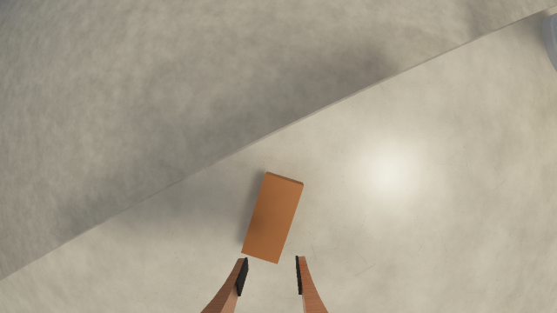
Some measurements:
The gap between the jaw tips and pixel 362,227 is about 107 millimetres.
Straight-line range from the fingertips to the block @ 272,217: 60 millimetres.
The side-to-side move that centers the gripper on pixel 498,102 is 226 millimetres to the right.
The left-right offset of pixel 224,252 with respect to the end effector is 46 millimetres to the left.
Pixel 498,102 has a depth from the camera of 213 millimetres.
